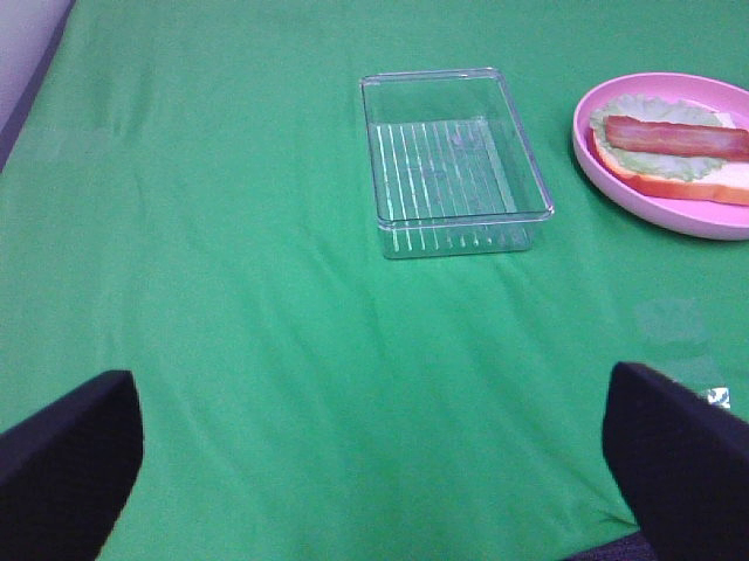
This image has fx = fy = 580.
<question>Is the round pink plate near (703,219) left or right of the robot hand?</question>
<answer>Relative to the gripper, the round pink plate is on the right.</answer>
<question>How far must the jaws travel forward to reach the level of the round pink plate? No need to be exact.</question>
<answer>Only counting the approach direction, the round pink plate is forward of the fingertip plane by 33 cm.</answer>
